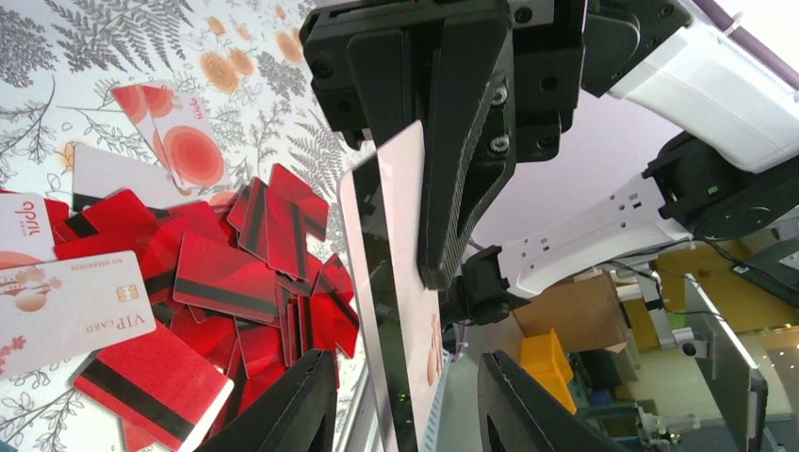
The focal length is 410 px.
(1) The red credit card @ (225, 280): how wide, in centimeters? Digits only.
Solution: 5.2
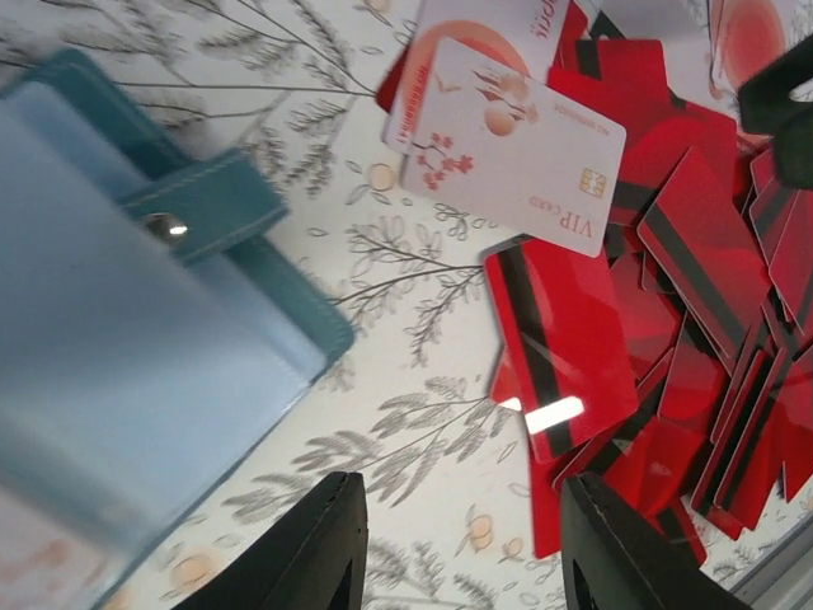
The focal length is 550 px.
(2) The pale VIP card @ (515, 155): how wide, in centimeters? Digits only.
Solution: 5.4
